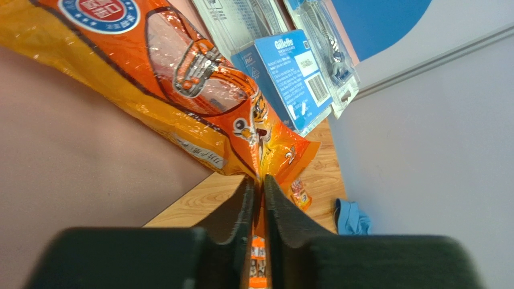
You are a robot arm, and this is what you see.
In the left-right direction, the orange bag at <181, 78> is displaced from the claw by 3.6 cm to the left.
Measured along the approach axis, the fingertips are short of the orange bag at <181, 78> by 1.8 cm.
